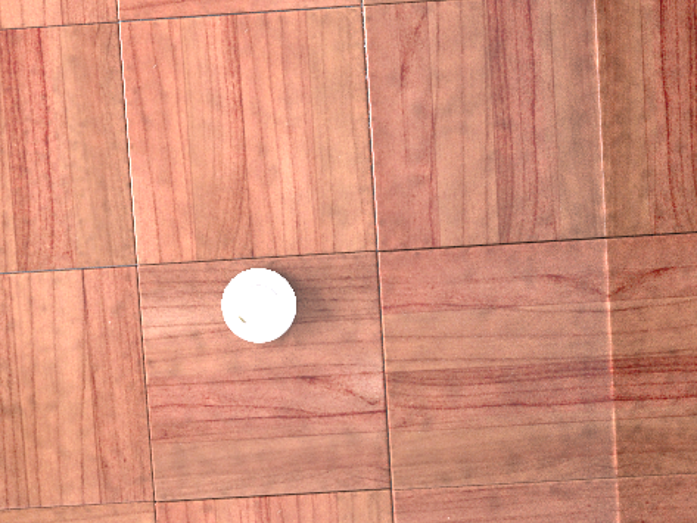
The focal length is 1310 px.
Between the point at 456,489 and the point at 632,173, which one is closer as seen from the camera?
the point at 632,173

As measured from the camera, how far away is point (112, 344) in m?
1.73

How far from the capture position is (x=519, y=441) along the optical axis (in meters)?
1.73

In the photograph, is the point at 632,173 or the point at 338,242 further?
the point at 338,242

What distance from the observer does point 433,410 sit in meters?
1.72

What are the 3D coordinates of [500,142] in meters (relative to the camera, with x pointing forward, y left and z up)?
(1.68, -0.20, 0.15)

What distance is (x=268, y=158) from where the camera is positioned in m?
1.69

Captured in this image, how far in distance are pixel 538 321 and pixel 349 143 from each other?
0.34 metres

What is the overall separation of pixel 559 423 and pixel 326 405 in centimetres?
31

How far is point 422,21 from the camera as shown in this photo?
1664mm

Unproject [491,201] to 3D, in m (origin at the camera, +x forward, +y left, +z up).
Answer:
(1.69, -0.18, 0.08)

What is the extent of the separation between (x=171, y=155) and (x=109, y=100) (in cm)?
11

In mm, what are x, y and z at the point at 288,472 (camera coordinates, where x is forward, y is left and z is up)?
(1741, 80, -279)

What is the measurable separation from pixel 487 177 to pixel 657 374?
0.37m

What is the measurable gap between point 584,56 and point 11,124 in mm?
747

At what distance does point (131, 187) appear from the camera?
1.70 meters

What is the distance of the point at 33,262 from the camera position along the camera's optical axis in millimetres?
1714

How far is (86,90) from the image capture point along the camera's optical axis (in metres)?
1.69

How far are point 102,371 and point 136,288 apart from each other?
12 cm

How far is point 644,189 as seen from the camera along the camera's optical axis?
1447mm

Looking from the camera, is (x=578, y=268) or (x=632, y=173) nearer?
(x=632, y=173)
